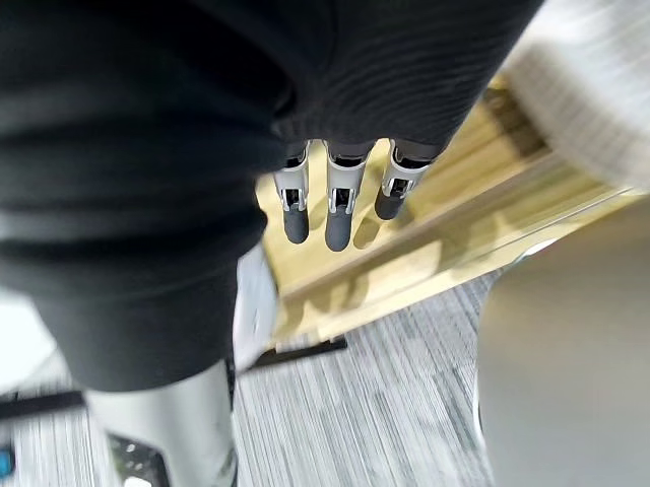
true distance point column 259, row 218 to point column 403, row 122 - 4.5 cm
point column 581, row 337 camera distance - 12.5 cm
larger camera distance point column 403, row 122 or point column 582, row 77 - point column 582, row 77
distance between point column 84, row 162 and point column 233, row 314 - 3.8 cm
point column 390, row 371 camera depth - 57.2 cm
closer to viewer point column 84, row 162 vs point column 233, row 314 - point column 84, row 162
